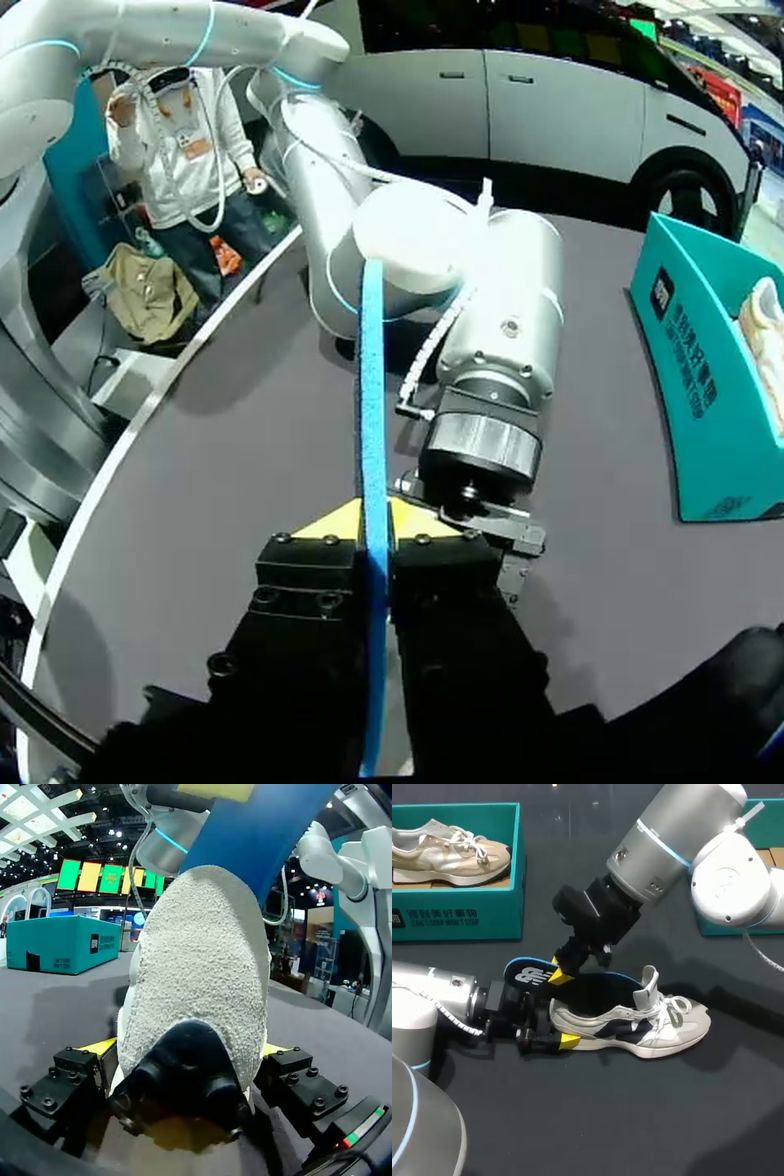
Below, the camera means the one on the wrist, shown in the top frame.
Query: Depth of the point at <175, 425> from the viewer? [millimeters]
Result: 366
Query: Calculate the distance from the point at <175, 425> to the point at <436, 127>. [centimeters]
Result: 236.2
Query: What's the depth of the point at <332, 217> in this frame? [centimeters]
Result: 31.7
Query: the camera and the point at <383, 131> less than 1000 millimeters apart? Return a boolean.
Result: False
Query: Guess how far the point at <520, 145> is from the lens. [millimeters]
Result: 1725
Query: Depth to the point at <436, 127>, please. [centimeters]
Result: 179.8
